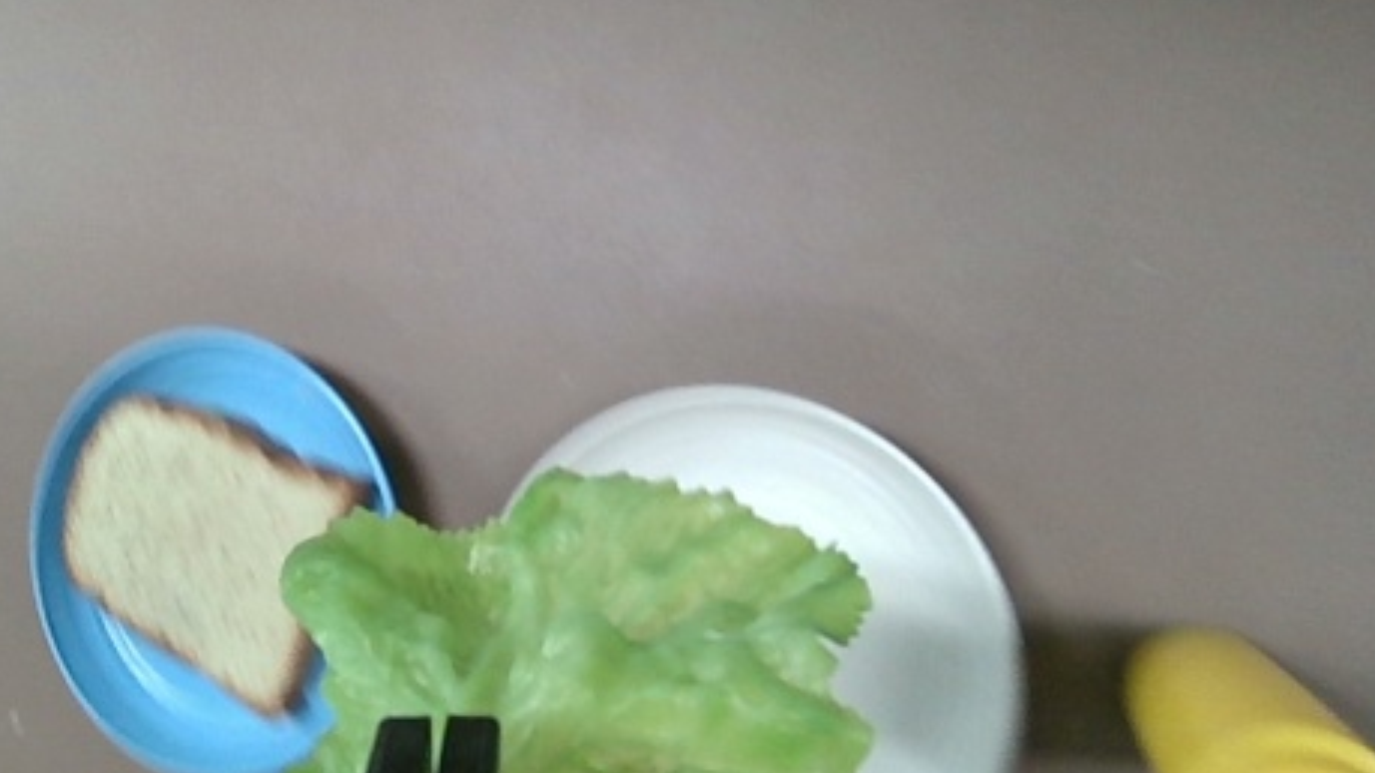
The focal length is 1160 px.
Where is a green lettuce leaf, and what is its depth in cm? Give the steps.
Position in the image: (642, 630)
Opposite edges: (325, 656), (855, 714)
Apparent size = √((855 − 325)² + (714 − 656)²) = 533 px
True size ≈ 7.8 cm
Depth = focal length × true size / apparent size = 1160 × 7.8 / 533 = 17.0 cm
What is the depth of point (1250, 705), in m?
0.279
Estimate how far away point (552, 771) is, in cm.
15.8
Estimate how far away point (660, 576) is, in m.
0.185
